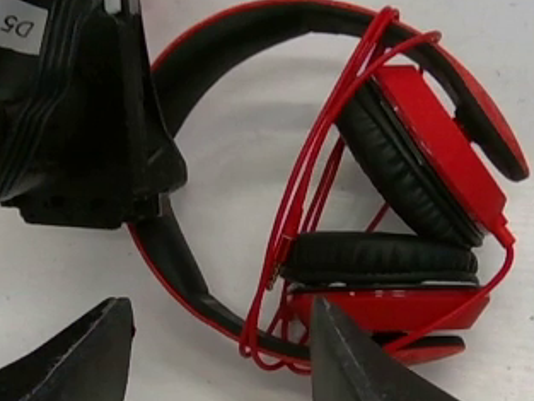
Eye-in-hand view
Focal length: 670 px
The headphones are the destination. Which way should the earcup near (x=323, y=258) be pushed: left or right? right
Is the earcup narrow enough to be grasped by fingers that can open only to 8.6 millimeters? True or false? false
